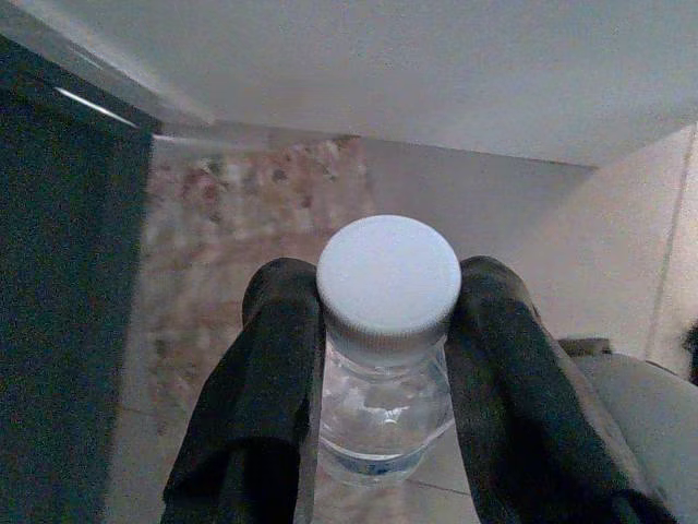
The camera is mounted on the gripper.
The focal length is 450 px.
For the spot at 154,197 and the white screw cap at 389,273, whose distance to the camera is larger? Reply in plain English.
Ranking the spot at 154,197 and the white screw cap at 389,273 by depth, the farther comes out as the spot at 154,197.
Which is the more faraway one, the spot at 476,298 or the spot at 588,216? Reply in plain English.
Out of the spot at 476,298 and the spot at 588,216, the one further from the camera is the spot at 588,216.
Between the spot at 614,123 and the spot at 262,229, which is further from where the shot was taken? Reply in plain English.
Between the spot at 262,229 and the spot at 614,123, the one lying at greater depth is the spot at 262,229.
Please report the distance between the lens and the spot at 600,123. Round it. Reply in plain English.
Relative to the camera, the spot at 600,123 sits at a depth of 18 inches.
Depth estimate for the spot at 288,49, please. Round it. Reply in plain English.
The distance between the lens and the spot at 288,49 is 16 inches.
